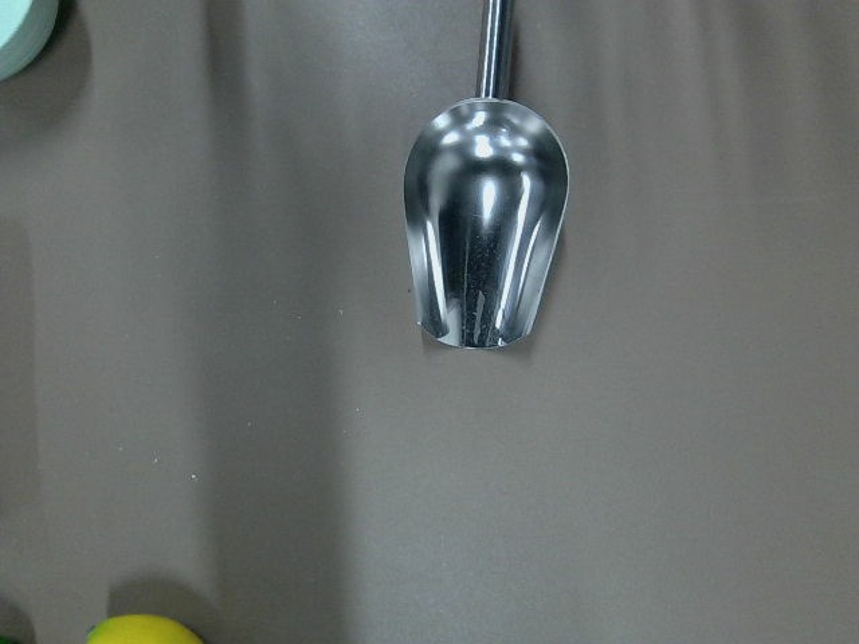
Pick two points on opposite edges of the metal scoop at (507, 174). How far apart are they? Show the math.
Real size ~ 9.4 cm
Edge pixels: (404, 174), (568, 174)
Size in the image = 568 - 404 = 164 px
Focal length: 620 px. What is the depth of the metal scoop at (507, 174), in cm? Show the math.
Distance = focal length * real size / size in the image = 620 * 9.4 / 164 = 35.5 cm
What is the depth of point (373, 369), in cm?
39.5
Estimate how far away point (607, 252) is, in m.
0.392
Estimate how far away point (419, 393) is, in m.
0.394
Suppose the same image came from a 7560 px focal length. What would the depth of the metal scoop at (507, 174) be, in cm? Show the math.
Distance = focal length * real size / size in the image = 7560 * 9.4 / 164 = 433.3 cm
